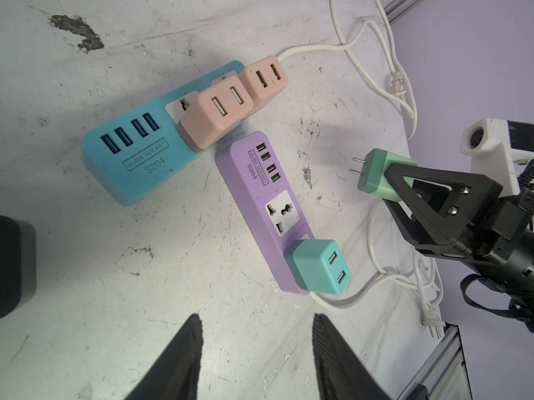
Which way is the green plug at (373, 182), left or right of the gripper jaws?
right

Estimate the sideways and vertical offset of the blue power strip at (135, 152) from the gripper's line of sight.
8.5 centimetres to the left, 4.4 centimetres up

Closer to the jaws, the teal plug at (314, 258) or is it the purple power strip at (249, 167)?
the teal plug

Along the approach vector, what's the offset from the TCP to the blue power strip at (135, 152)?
9.4 centimetres

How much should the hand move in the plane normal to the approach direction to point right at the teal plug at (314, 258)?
4.7 centimetres to the right, 3.9 centimetres down

